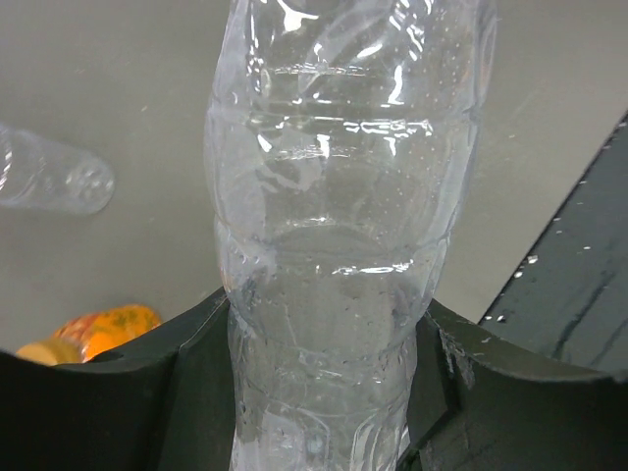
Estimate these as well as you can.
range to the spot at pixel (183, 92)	37.5 cm.
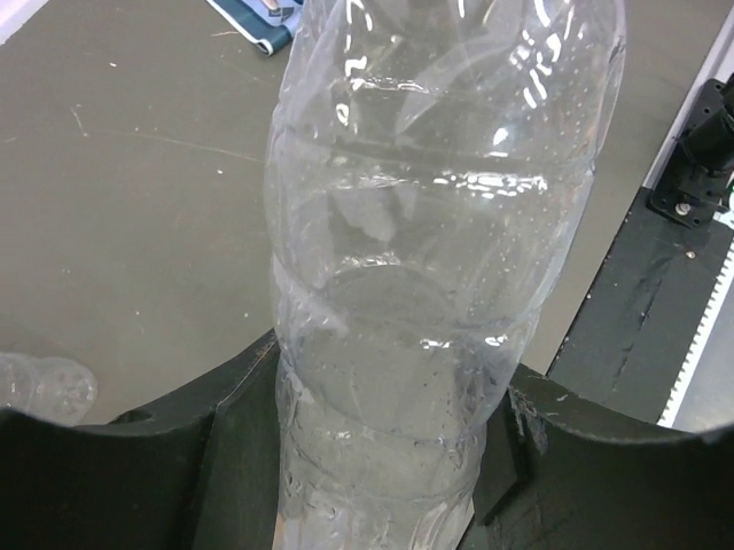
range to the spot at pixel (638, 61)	55.2 cm.
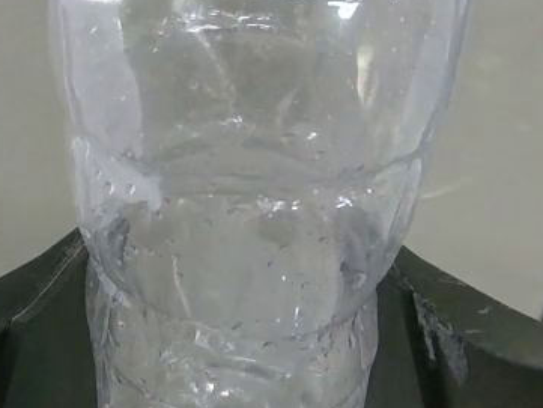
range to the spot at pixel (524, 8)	27.5 cm.
